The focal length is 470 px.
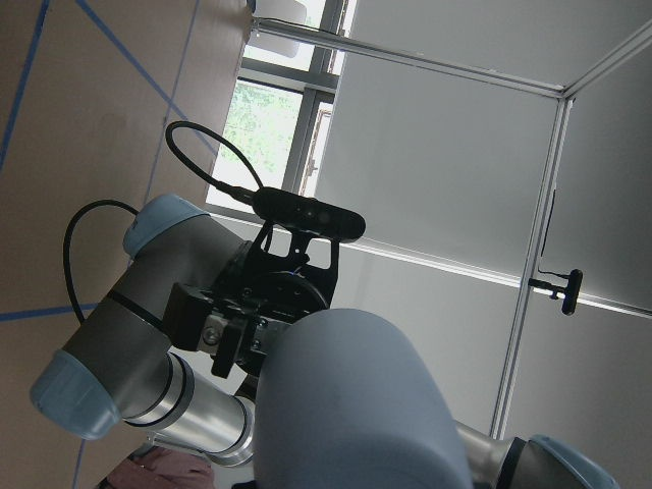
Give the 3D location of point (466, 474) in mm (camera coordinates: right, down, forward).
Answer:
(50, 81, 168)

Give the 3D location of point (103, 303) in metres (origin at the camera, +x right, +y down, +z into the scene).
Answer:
(-0.201, 0.051, 0.426)

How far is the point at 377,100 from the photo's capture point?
2123mm

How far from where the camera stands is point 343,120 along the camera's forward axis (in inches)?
83.98

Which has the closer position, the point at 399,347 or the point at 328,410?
the point at 328,410

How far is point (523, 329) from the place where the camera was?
1273 mm

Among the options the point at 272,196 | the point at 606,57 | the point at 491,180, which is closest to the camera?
the point at 272,196

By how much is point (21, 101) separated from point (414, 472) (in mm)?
570

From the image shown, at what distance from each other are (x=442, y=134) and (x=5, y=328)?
73.76 inches

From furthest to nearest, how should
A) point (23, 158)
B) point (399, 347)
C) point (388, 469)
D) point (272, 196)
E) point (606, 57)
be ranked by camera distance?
1. point (606, 57)
2. point (23, 158)
3. point (272, 196)
4. point (399, 347)
5. point (388, 469)

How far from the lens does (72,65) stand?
1.948 feet

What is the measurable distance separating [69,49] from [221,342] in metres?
0.507

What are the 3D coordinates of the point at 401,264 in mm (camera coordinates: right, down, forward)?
(340, 80, 2120)

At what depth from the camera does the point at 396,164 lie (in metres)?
2.123

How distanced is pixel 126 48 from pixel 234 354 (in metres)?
0.630

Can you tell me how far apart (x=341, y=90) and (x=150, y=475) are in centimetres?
175.1

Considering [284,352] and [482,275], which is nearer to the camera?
[284,352]

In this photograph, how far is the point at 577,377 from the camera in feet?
7.307

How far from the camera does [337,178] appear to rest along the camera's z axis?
2151 mm

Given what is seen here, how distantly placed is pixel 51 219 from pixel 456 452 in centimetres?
62.8

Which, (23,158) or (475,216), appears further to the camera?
(475,216)

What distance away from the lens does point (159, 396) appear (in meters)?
0.444

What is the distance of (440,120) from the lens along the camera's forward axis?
2106mm
